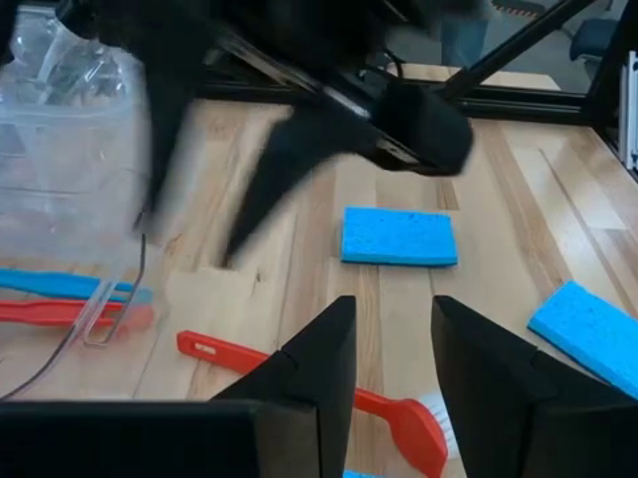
### What is the distance between the camera and the spot at pixel 472,247, in cm? Format: JSON
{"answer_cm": 38.5}

### Let me check the distance from the spot at pixel 485,89 to the spot at pixel 89,36. Measure in cm. Format: JSON
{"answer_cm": 49.9}

### Less than 20 centimetres between the lens and the spot at pixel 89,36? Format: JSON
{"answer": false}

### What's the distance to the spot at pixel 112,341 from the camera position, in cm? Format: JSON
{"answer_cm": 31.2}

### I'm checking: the spot at pixel 496,154 further than 25 centimetres from the camera? Format: JSON
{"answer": true}

### Tell me the distance from the viewpoint to the spot at pixel 315,209. Measure in cm. Format: JSON
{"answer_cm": 42.4}

### From the camera, how far is the spot at pixel 173,418, in cm? Format: JSON
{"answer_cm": 3.6}

